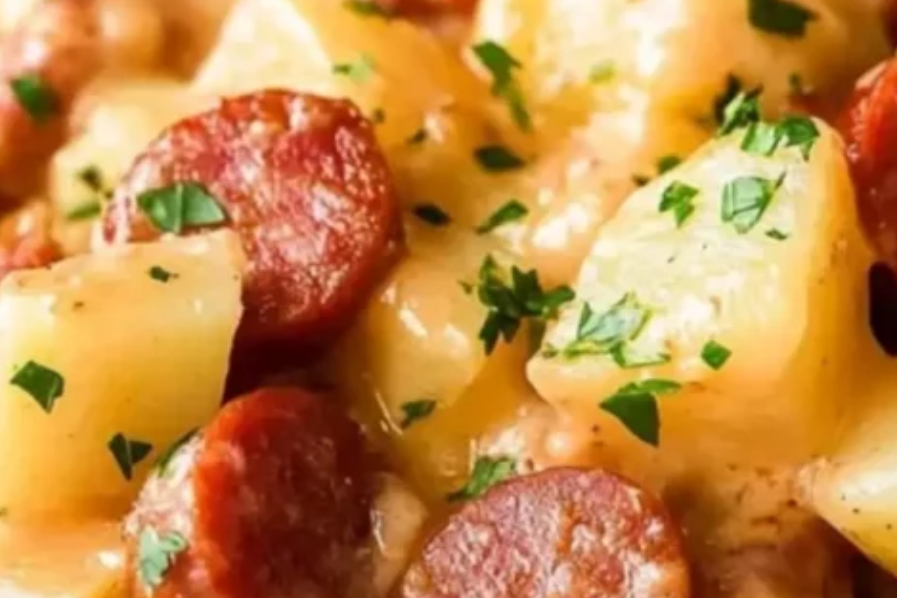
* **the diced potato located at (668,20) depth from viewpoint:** 0.41 meters
